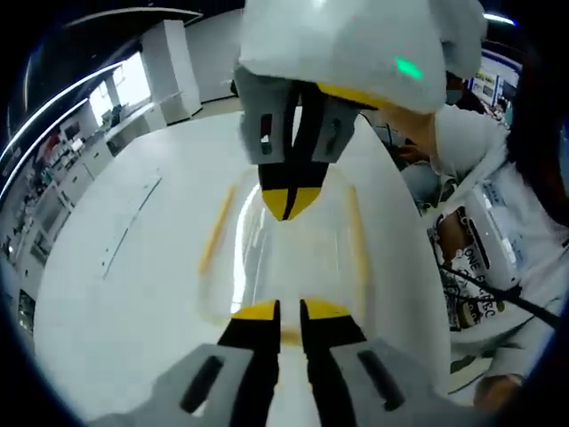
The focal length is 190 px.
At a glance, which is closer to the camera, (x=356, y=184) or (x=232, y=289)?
(x=232, y=289)

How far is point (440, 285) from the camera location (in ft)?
0.568

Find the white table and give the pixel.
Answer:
(116, 294)

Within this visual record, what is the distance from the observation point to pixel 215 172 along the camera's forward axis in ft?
1.223

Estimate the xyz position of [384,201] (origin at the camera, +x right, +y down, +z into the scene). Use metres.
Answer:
(0.157, -0.018, 0.280)

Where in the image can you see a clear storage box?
(293, 258)

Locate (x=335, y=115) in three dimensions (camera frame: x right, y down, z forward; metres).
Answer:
(0.029, -0.060, 0.103)

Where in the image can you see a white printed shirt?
(467, 261)

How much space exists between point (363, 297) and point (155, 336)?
26.5cm

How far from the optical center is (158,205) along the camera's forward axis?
321 millimetres

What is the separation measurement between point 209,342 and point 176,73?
14.739 ft

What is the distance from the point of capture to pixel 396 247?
0.222m

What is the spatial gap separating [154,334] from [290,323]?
0.181m

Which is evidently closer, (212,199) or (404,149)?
(212,199)

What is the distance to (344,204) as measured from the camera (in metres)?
0.282

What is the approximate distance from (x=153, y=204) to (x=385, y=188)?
18.13 inches

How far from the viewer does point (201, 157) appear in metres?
0.429

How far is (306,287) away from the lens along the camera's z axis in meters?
0.202

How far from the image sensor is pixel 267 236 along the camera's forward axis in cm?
25.4

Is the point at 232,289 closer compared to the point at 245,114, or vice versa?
the point at 245,114
